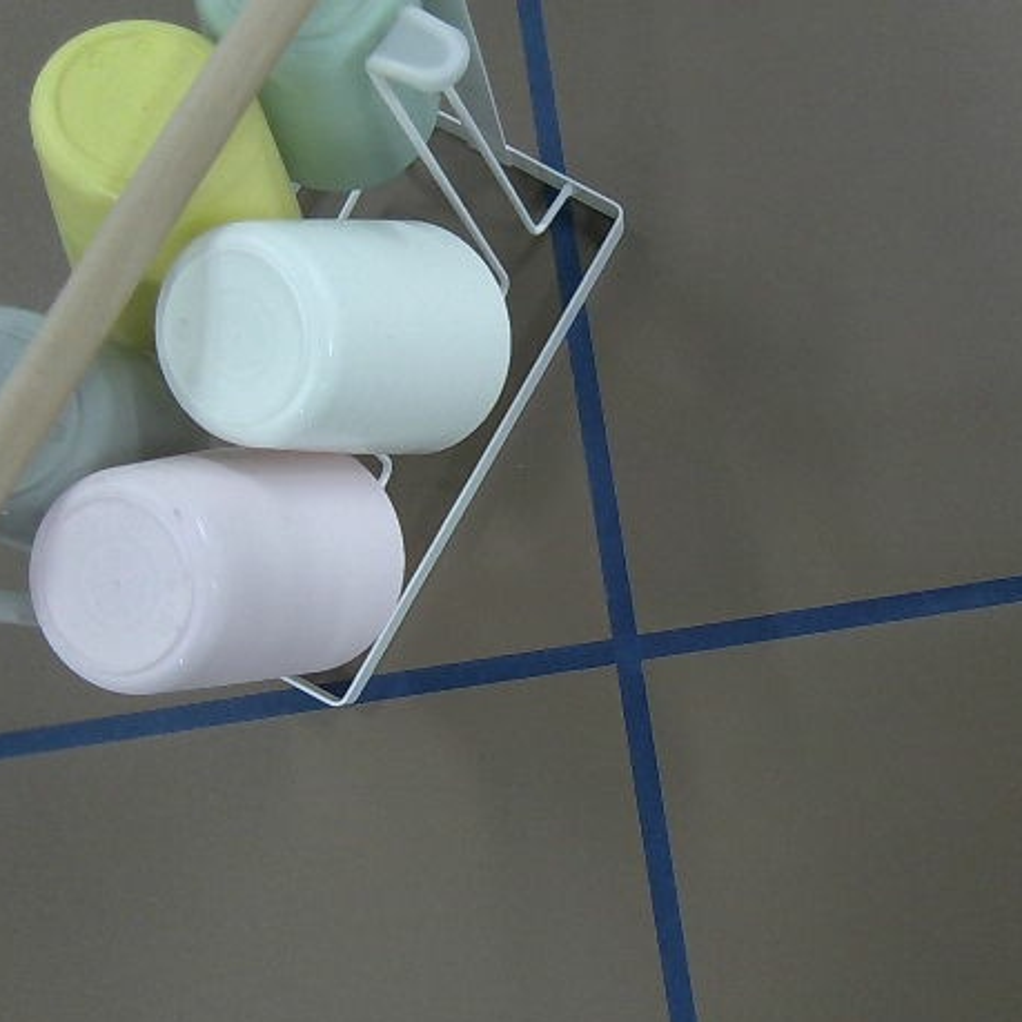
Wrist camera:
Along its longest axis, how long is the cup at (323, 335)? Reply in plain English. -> Maybe 101 millimetres.
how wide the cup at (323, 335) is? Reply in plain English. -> I'd put it at 62 millimetres.
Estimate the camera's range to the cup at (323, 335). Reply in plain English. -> About 260 millimetres.
